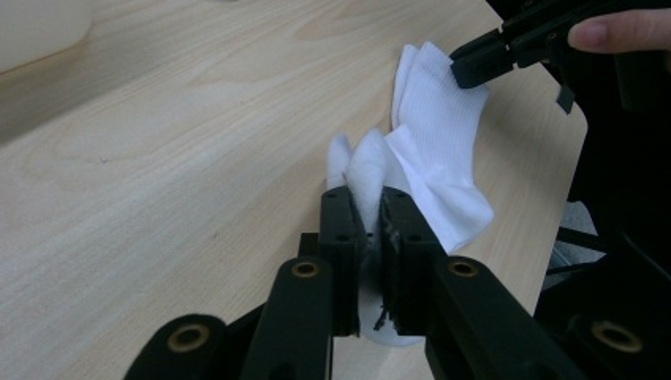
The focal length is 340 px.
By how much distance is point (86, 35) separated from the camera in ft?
0.552

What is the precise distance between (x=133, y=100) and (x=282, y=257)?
0.107 meters

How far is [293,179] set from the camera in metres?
0.194

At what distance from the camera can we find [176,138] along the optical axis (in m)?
0.171

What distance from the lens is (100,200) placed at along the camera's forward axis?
0.480 feet

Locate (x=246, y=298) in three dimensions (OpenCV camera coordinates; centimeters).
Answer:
(-4.2, 5.0, 16.0)

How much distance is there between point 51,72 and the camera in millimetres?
155

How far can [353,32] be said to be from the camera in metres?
0.265

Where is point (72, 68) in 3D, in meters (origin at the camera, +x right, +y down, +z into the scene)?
(-0.124, -0.057, 0.160)

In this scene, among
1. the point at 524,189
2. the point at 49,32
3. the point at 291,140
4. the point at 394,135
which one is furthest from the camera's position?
the point at 524,189

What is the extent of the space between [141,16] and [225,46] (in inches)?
1.77

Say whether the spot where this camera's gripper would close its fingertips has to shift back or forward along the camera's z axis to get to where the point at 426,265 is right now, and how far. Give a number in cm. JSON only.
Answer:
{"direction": "back", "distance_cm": 4.0}

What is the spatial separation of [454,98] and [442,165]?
6.9 cm

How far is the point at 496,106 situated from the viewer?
323 mm

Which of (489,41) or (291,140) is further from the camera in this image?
(489,41)

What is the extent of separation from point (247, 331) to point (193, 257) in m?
0.104

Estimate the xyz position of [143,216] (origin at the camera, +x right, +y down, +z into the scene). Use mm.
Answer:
(-86, 11, 152)

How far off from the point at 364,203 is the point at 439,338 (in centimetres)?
4.4

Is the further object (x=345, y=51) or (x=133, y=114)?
(x=345, y=51)

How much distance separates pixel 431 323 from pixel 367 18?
0.266m

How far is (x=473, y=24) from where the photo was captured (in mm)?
362

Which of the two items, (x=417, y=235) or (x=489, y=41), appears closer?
(x=417, y=235)

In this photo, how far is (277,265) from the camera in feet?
0.565

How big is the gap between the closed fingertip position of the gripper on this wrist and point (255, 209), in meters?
0.082

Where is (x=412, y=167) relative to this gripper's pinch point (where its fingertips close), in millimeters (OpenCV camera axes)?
(42, -23, 118)

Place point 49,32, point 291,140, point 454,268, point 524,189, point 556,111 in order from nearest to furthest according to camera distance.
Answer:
point 454,268
point 49,32
point 291,140
point 524,189
point 556,111

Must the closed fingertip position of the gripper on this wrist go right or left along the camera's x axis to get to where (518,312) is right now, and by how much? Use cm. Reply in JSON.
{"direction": "right", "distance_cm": 2.0}
